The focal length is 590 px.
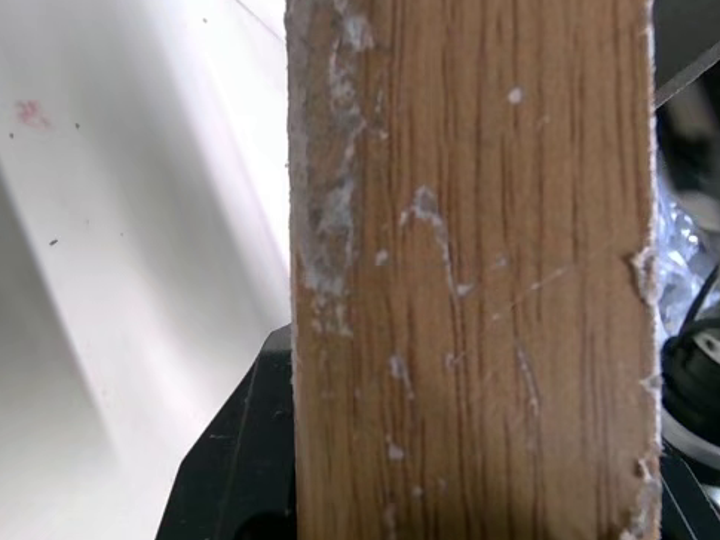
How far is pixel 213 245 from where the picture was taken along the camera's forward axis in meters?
0.247

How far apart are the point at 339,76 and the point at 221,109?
0.268 meters

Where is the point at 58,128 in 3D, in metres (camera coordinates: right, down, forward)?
(-0.097, -0.046, 0.188)

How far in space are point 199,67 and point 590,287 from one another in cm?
28.9

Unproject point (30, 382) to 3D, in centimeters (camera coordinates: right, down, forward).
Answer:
(-8.0, 2.7, 13.9)

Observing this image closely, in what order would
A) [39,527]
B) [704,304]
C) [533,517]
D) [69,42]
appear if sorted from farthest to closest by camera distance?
1. [704,304]
2. [69,42]
3. [39,527]
4. [533,517]

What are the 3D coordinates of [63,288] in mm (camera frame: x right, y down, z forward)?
(-83, 5, 161)

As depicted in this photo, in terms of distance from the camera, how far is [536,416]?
5.6 centimetres

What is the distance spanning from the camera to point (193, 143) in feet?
0.876

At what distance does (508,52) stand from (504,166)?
0.011m

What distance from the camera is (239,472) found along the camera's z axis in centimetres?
6.6

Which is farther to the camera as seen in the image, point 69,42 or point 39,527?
point 69,42

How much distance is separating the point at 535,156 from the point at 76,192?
16.6 centimetres

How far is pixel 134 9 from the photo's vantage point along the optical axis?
0.864 ft

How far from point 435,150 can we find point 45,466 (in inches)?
4.90

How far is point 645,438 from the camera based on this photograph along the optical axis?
5.6cm

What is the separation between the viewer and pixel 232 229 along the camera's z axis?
10.57 inches

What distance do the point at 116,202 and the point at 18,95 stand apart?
4.3 centimetres

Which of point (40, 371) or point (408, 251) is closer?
point (408, 251)

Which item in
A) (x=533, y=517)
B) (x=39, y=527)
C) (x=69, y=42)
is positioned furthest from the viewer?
(x=69, y=42)

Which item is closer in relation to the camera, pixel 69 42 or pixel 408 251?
pixel 408 251

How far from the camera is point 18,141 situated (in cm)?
16.9

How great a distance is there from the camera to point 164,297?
20.2cm
